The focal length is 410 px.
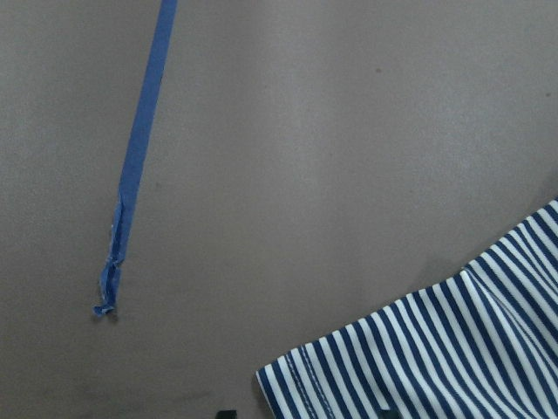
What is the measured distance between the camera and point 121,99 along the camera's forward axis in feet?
0.701

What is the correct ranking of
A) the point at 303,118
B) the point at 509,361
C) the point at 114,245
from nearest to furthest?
the point at 509,361, the point at 114,245, the point at 303,118

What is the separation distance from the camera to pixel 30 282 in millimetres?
181

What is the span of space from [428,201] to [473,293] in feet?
0.154

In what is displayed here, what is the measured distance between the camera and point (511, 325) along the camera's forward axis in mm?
168

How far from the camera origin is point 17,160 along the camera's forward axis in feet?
0.662

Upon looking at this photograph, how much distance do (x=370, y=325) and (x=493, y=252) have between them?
6.6 centimetres

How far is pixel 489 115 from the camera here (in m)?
0.209

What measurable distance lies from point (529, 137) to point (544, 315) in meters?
0.089

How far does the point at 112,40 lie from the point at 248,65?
79 mm

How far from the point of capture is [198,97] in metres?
0.214

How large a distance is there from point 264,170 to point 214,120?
0.126ft

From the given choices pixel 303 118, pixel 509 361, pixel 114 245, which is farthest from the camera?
pixel 303 118

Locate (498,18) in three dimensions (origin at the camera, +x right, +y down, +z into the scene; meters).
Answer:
(0.125, -0.110, 0.231)

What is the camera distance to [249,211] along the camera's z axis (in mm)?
192

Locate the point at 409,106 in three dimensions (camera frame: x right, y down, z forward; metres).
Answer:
(0.068, -0.055, 0.211)

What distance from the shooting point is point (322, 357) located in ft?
0.553

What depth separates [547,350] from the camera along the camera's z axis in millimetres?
168

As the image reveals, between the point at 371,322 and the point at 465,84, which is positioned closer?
the point at 371,322

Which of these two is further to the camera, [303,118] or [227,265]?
[303,118]

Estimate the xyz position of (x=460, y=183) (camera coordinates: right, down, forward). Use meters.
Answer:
(0.088, -0.014, 0.196)

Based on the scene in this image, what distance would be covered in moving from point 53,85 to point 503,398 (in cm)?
26.0
